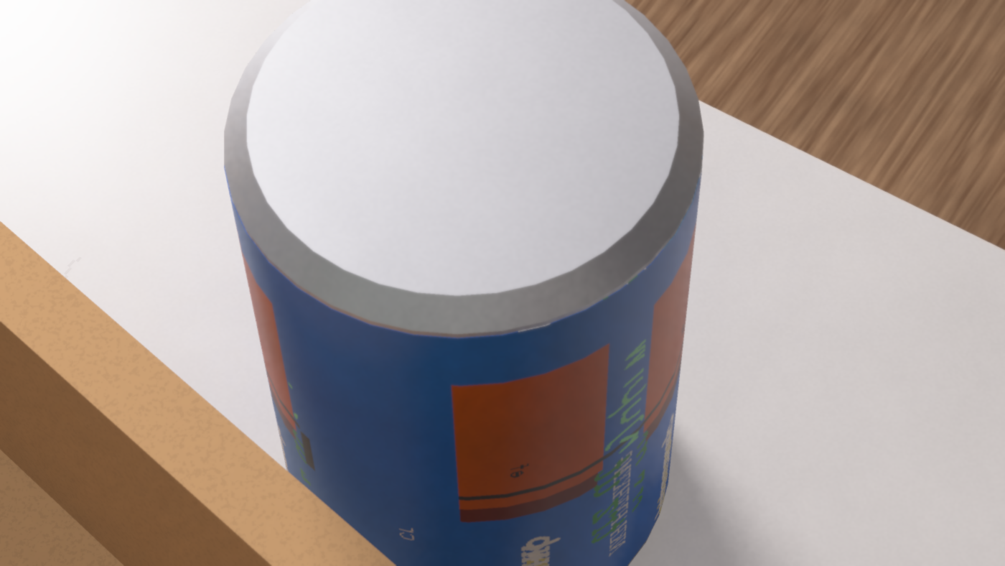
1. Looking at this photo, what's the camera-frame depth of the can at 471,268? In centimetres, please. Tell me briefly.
Estimated at 30.1 centimetres.
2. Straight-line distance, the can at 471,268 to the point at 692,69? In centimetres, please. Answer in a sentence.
My estimate is 97.4 centimetres.
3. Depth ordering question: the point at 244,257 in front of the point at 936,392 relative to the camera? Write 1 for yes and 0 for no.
1
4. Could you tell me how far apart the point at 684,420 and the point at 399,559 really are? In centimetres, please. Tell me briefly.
Around 7.6 centimetres.
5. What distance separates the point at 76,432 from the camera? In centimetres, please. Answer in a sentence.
It's roughly 35.1 centimetres from the lens.
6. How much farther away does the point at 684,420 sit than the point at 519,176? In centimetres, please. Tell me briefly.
10.3 centimetres, approximately.
